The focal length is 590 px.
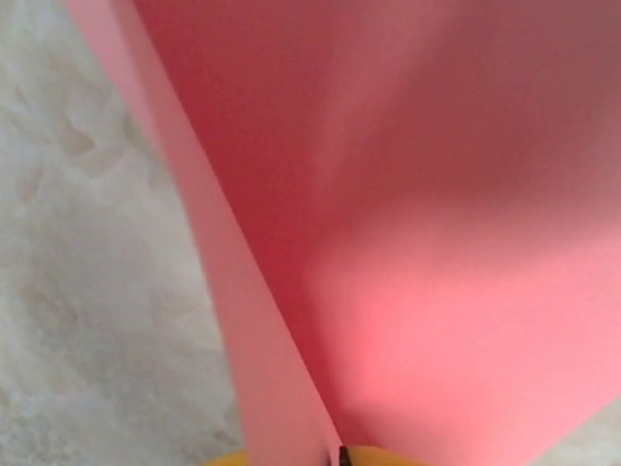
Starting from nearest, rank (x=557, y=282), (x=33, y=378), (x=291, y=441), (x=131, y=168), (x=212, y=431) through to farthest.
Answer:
1. (x=291, y=441)
2. (x=557, y=282)
3. (x=131, y=168)
4. (x=212, y=431)
5. (x=33, y=378)

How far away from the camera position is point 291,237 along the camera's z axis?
12.8 cm

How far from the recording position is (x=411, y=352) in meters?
0.130

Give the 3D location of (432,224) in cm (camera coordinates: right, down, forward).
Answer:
(2.2, -0.2, 10.7)

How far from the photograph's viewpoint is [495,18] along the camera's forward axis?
0.081 m

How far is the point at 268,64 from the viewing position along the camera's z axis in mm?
104

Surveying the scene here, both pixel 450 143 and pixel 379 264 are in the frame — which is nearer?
pixel 450 143

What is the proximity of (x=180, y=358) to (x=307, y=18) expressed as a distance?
125 millimetres

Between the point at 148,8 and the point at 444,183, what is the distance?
63 millimetres

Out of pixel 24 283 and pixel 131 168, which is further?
pixel 24 283

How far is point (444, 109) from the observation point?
3.65 inches

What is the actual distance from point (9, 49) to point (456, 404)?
5.19 inches

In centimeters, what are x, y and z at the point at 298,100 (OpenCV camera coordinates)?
(-0.2, -2.4, 10.5)

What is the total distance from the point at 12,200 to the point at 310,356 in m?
0.104

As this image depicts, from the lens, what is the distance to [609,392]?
110mm

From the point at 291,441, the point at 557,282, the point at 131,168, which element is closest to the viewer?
the point at 291,441

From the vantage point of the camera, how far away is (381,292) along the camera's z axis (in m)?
0.123

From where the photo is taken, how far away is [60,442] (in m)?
0.315

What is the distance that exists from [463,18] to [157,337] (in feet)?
0.458

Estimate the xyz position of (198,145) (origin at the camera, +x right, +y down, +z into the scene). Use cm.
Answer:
(-2.4, -1.8, 12.4)

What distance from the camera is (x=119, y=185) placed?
147 millimetres

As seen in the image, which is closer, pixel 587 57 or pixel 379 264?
pixel 587 57

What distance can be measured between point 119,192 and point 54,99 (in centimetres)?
2.7
